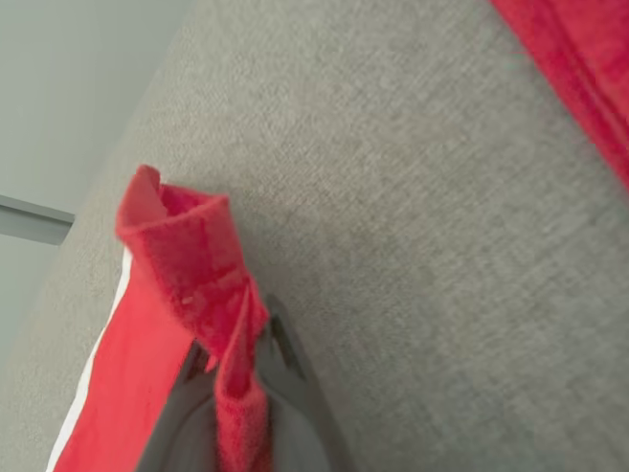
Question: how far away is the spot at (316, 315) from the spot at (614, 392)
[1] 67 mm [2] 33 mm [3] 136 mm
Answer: 1

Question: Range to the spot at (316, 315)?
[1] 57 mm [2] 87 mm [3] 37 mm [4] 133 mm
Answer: 4

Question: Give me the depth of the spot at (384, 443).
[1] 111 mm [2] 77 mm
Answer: 1

